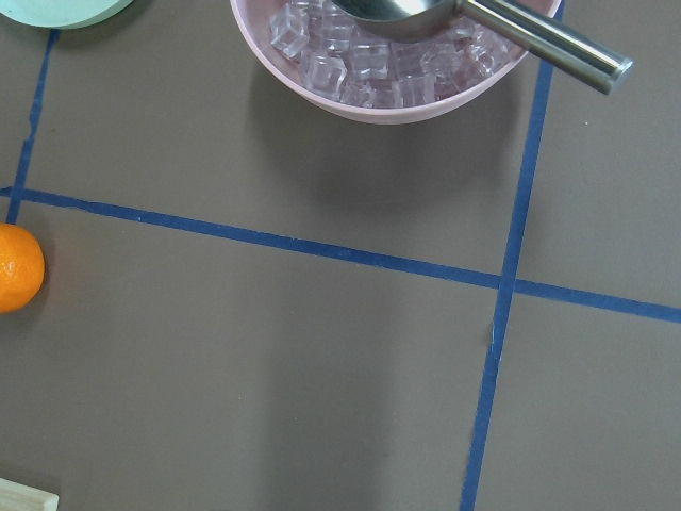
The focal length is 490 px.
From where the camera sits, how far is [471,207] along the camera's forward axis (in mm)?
363

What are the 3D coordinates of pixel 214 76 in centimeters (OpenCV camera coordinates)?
(-10.2, -14.3, 39.6)

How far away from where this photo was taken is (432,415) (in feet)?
1.174

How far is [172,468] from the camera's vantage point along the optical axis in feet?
1.247

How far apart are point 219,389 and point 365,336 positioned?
0.395ft

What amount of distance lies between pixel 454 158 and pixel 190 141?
0.209 m

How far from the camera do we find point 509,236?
359mm

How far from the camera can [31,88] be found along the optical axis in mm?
417

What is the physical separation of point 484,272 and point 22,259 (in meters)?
0.350

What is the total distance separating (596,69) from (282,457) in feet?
1.063

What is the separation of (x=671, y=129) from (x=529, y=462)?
0.848ft

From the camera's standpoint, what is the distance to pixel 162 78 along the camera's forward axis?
40.2 cm

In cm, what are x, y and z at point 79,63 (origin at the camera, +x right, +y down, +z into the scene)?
(-22.1, -16.1, 41.3)

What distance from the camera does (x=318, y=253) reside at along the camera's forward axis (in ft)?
1.233

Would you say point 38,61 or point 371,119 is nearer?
point 371,119

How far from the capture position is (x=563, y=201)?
355 mm

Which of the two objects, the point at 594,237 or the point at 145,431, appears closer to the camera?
the point at 594,237

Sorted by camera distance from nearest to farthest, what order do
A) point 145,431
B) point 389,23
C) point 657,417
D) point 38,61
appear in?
point 389,23 → point 657,417 → point 145,431 → point 38,61

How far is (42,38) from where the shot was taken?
41.9 cm

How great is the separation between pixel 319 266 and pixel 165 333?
13.4cm

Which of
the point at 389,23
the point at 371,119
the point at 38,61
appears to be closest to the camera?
the point at 389,23

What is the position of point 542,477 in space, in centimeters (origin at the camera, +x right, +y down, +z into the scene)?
(14.2, 15.8, 34.6)

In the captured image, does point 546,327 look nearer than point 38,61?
Yes
